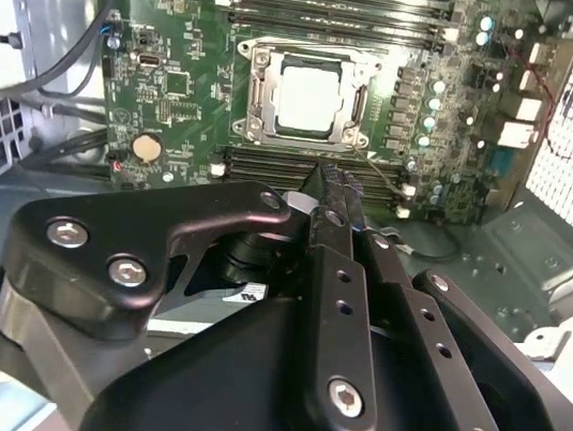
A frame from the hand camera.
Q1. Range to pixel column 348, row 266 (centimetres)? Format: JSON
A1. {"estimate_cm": 9.6}

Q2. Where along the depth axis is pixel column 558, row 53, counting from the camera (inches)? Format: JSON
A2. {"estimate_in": 10.7}

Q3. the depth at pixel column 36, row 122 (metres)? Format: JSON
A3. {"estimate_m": 0.326}

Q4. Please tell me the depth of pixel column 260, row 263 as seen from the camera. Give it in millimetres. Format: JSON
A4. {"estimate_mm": 111}

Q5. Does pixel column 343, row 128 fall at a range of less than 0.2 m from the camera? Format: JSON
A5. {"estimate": false}

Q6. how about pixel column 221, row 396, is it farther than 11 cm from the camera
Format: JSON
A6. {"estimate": false}

